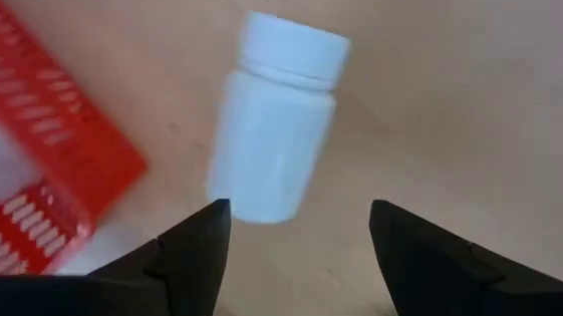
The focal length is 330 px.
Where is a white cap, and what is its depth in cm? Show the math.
Pixel: (291, 49)
Edge pixels: (242, 37), (342, 67)
Size in pixels = sqrt((342 - 242)**2 + (67 - 37)**2) = 104 px
Physical size ~ 3.7 cm
Distance = focal length * physical size / size in pixels = 330 * 3.7 / 104 = 11.7 cm
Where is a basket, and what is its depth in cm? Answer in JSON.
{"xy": [16, 238], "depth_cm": 19.3}
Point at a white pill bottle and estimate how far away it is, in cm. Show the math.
Pixel: (277, 108)
Edge pixels: (244, 220), (302, 25)
Size in pixels = sqrt((302 - 244)**2 + (220 - 25)**2) = 203 px
Physical size ~ 7.4 cm
Distance = focal length * physical size / size in pixels = 330 * 7.4 / 203 = 12.0 cm
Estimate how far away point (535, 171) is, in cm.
12.7
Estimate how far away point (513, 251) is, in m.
0.139
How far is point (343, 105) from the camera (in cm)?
14.2
